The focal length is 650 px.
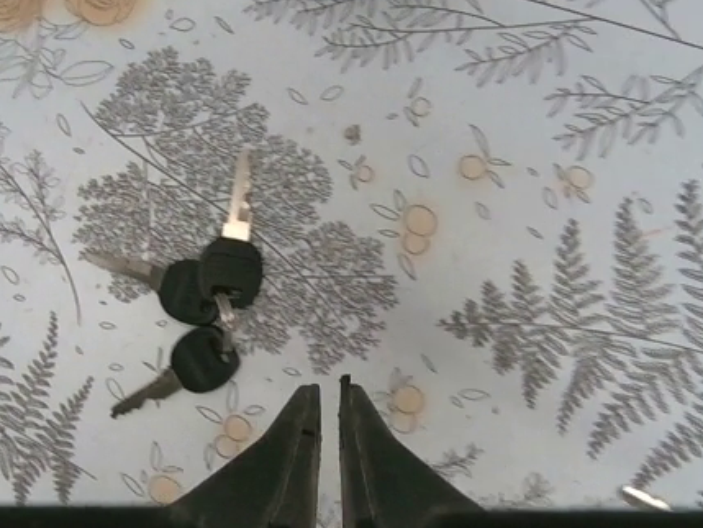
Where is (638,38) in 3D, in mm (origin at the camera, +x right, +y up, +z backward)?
(90, 71, -210)

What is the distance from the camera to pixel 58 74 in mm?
238

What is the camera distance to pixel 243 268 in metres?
0.218

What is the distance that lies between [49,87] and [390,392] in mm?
166

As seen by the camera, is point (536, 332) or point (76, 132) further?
point (76, 132)

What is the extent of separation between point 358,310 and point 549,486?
86 millimetres

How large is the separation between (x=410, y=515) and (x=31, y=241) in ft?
0.686

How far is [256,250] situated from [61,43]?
0.351 ft

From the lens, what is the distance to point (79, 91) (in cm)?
23.7

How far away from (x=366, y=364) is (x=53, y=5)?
17.4cm

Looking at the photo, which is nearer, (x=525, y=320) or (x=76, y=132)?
(x=525, y=320)

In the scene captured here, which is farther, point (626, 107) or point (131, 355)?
point (131, 355)

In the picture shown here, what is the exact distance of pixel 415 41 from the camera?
22.0cm

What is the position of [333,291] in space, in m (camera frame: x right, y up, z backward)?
(-0.006, -0.010, -0.220)

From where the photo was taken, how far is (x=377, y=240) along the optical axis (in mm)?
219

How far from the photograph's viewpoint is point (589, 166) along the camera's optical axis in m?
0.210

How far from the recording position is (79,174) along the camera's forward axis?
0.236 m

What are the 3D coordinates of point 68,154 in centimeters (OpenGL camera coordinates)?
(-10.4, 4.0, -23.7)

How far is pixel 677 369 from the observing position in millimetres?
204

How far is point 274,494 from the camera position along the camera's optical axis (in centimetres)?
8.3

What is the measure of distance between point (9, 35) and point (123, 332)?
0.390 ft
